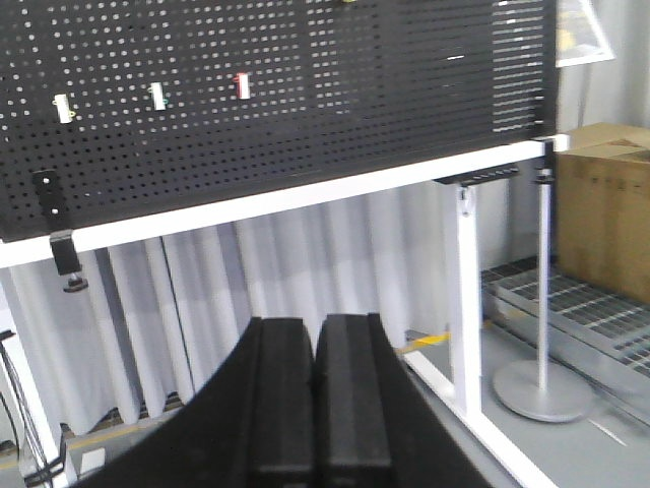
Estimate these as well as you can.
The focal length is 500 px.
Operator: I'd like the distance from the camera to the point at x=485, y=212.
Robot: 198.6 centimetres.
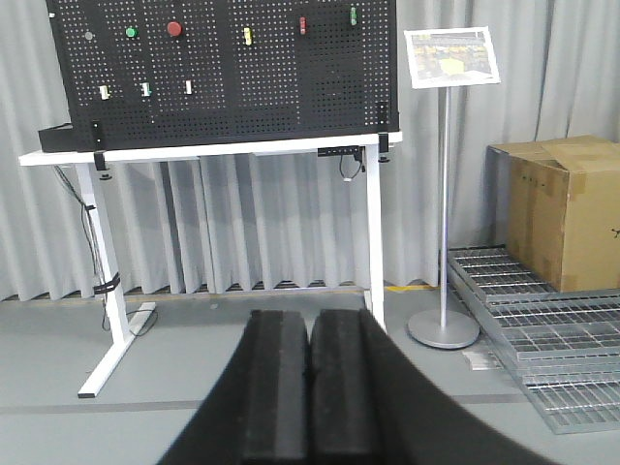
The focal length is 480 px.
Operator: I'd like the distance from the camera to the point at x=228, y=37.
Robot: 137.5 centimetres.
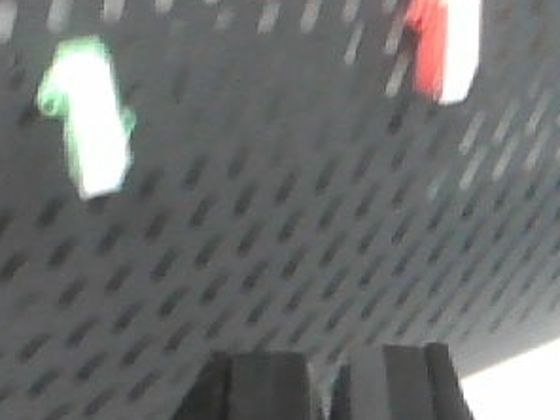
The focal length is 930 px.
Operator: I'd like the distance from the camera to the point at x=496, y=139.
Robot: 35.6 centimetres.
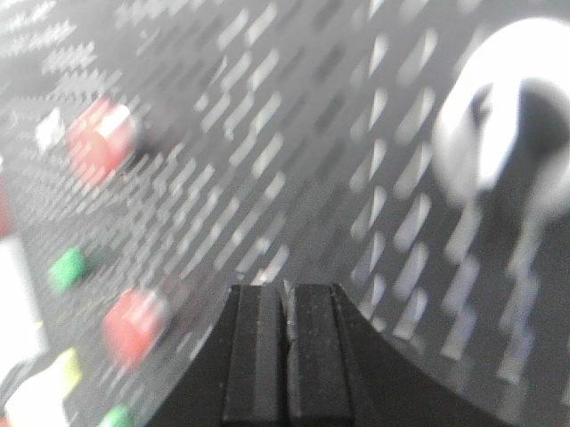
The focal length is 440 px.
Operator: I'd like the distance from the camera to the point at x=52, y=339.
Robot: 47.0 centimetres.
